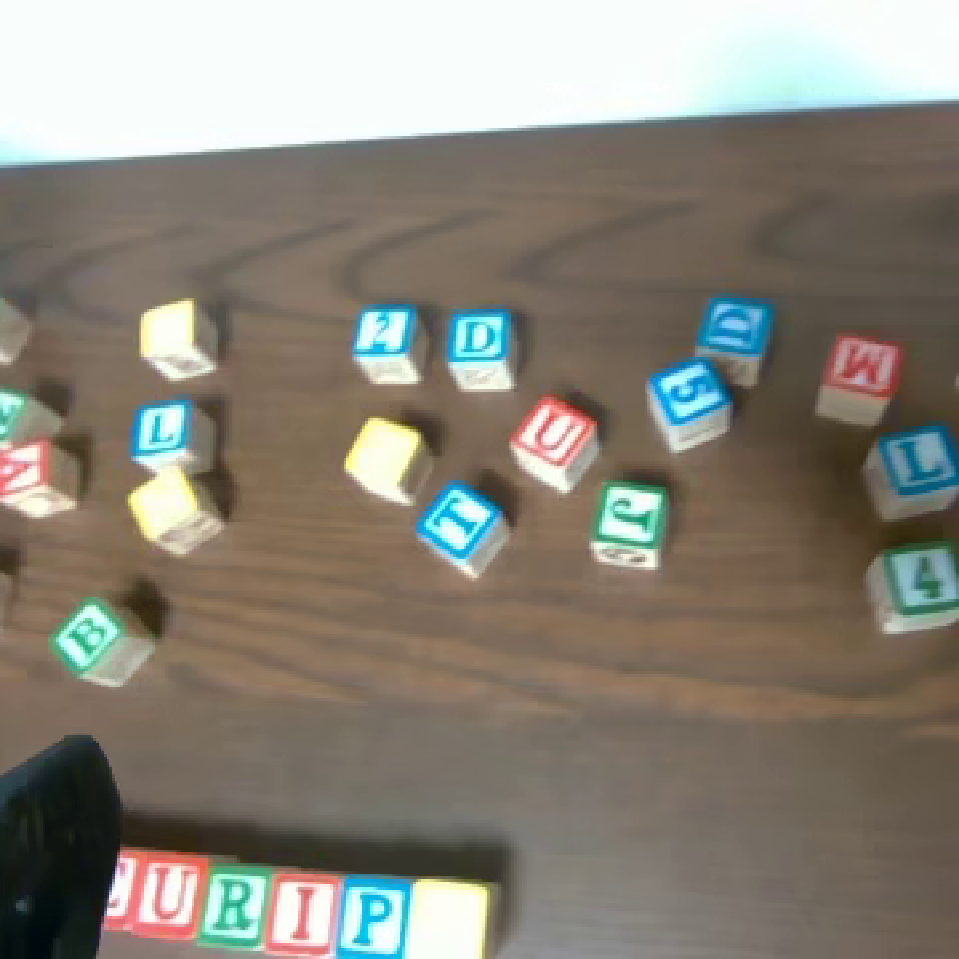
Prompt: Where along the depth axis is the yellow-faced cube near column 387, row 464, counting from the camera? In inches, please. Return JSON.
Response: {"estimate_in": 16.7}

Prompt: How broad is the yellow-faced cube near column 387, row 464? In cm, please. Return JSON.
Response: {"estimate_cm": 3.8}

